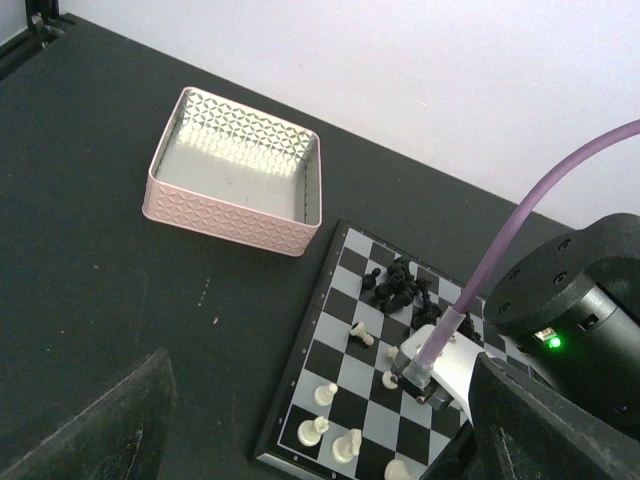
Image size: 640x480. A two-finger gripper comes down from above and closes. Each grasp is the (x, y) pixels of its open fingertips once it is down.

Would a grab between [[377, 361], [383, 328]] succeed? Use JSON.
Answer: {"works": false, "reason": "misses"}

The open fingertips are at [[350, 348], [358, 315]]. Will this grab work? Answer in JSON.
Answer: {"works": true}

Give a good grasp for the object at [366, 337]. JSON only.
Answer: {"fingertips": [[342, 338], [372, 327]]}

